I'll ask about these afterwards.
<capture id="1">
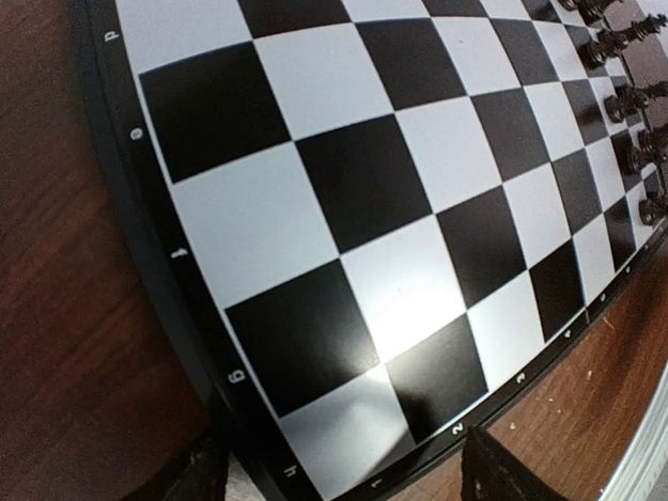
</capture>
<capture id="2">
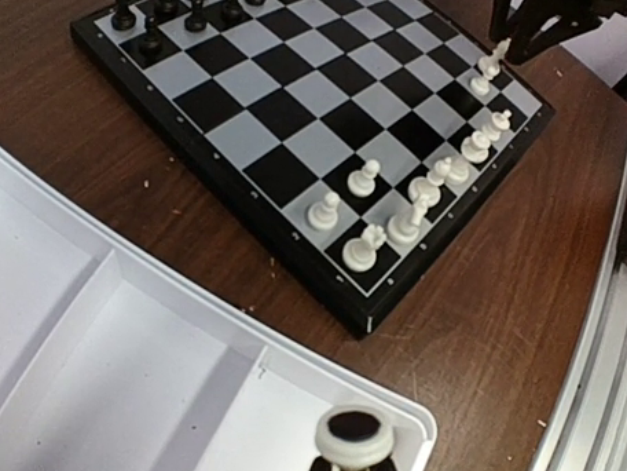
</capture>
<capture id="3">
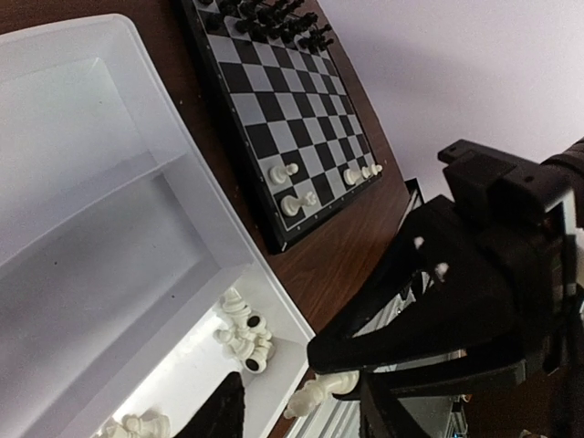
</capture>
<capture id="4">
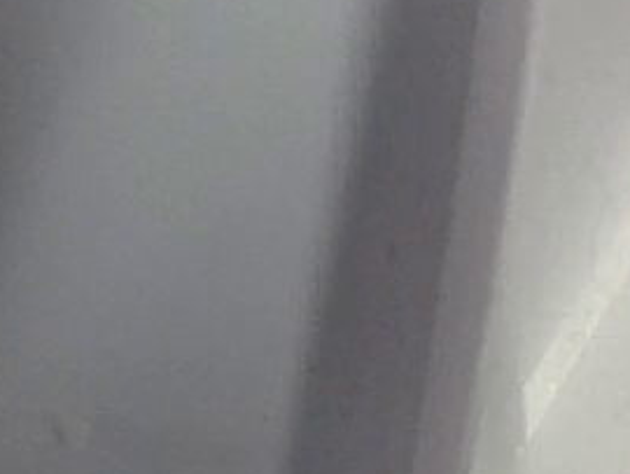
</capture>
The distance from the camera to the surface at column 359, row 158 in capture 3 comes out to 16.3 in.
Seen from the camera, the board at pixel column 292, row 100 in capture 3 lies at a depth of 12.2 in.
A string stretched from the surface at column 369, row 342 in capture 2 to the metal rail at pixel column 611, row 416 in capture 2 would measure 7.2 in.
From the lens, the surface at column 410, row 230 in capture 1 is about 4.0 in away.
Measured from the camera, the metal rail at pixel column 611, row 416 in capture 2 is 9.9 in away.
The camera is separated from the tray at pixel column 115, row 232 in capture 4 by 4.0 in.
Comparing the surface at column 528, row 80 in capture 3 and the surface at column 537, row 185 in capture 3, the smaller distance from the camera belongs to the surface at column 537, row 185 in capture 3.
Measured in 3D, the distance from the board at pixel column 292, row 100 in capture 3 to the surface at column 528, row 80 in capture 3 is 19.8 in.
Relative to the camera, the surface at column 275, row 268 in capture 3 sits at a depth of 10.2 in.
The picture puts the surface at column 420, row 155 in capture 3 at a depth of 25.1 in.
